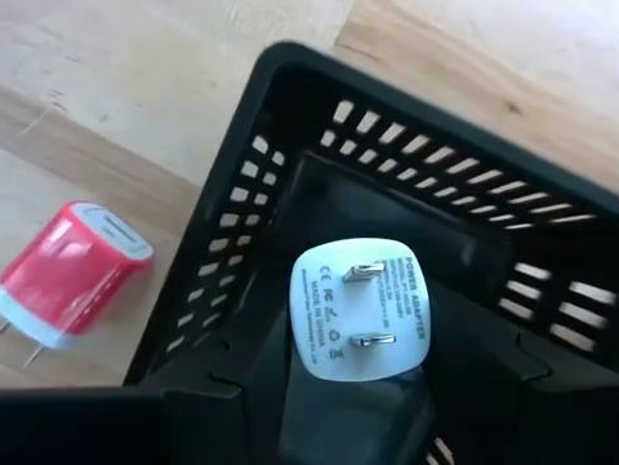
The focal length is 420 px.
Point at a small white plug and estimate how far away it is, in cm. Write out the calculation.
Position in the image: (360, 309)
Edge pixels: (355, 239), (364, 380)
Span in pixels = sqrt((364 - 355)**2 + (380 - 239)**2) = 141 px
True span ~ 3.1 cm
Depth = focal length * true span / span in pixels = 420 * 3.1 / 141 = 9.2 cm
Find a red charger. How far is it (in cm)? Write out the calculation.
Position in the image: (57, 284)
Edge pixels: (25, 248), (97, 315)
Span in pixels = sqrt((97 - 25)**2 + (315 - 248)**2) = 98 px
True span ~ 2.7 cm
Depth = focal length * true span / span in pixels = 420 * 2.7 / 98 = 11.6 cm
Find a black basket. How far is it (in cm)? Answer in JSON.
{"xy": [346, 163], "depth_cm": 14.4}
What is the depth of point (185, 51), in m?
0.142
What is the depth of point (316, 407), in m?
0.156
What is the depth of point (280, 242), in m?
0.148
